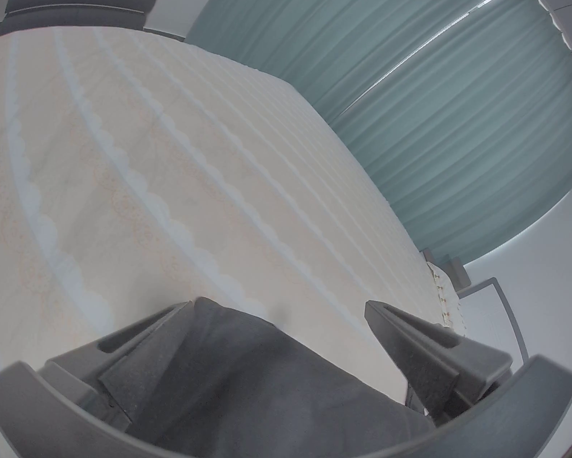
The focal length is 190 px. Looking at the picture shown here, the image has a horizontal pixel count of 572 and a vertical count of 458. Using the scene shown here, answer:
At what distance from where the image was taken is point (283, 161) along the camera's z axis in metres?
0.31

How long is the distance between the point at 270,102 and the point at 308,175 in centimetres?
27.8

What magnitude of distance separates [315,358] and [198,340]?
98mm

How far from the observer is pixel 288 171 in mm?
300

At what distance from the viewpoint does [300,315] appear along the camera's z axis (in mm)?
176

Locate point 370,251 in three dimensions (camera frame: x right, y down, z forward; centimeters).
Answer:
(18.8, 5.2, 39.6)

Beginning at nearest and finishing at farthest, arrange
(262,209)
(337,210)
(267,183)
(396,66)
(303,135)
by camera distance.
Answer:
(262,209)
(267,183)
(337,210)
(303,135)
(396,66)

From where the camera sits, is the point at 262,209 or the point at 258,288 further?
the point at 262,209

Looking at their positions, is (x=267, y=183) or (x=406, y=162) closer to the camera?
(x=267, y=183)

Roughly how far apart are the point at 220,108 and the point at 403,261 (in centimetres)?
69.8

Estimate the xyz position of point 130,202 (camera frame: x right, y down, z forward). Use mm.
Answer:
(-114, -18, 111)

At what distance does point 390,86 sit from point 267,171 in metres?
1.31

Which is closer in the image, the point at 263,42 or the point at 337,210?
the point at 337,210

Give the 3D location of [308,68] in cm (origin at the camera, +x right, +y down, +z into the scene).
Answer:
(17.1, -113.9, 105.6)

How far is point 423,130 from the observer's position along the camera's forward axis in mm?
1002

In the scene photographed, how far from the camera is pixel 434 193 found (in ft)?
3.89

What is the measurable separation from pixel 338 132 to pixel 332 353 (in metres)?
1.38

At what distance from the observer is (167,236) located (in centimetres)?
12.3

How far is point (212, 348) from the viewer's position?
0.319 ft

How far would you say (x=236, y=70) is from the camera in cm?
42.5

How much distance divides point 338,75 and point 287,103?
2.744 feet

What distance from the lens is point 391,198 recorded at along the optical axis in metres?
1.34

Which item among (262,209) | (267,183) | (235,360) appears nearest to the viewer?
(235,360)
